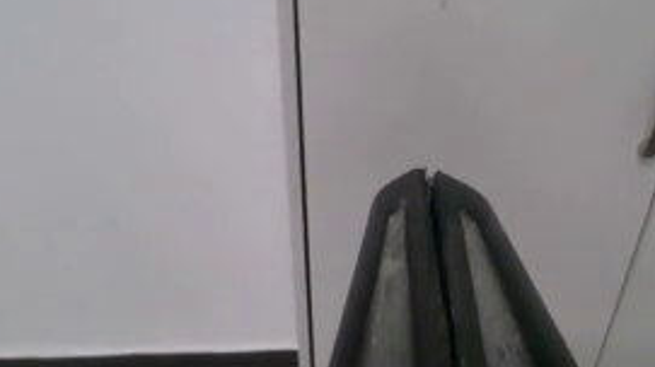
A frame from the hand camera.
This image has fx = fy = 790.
What distance is the surface at <530, 32> from the camera at?
(a) 18.7 inches
(b) 31.0 inches
(c) 85.5 inches
(d) 51.5 inches
Answer: a
What distance is the surface at <518, 126> from the camera at?
(a) 14.1 inches
(b) 20.4 inches
Answer: b
What distance is the surface at <624, 88> from the camera at?
(a) 19.8 inches
(b) 70.2 inches
(c) 10.5 inches
(d) 37.3 inches
Answer: a
What distance is the surface at <151, 288> from the camera at?
(a) 132.9 inches
(b) 73.0 inches
(c) 22.0 inches
(d) 40.1 inches
Answer: d
What distance is the surface at <487, 10> from the camera at?
(a) 71.8 inches
(b) 142.0 inches
(c) 36.3 inches
(d) 18.3 inches
Answer: d
